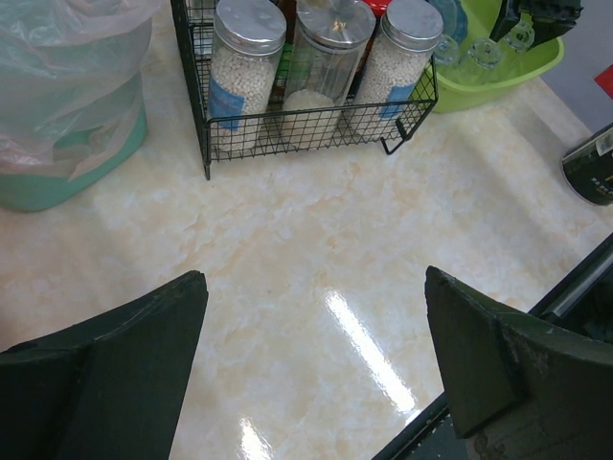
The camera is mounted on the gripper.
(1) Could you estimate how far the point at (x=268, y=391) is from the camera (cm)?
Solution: 37.2cm
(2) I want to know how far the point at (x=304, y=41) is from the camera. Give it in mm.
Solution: 319mm
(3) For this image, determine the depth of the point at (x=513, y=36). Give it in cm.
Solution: 55.2cm
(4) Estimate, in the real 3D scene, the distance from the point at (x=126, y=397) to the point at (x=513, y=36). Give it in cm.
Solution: 66.6cm
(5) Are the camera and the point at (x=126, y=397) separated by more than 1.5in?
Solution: yes
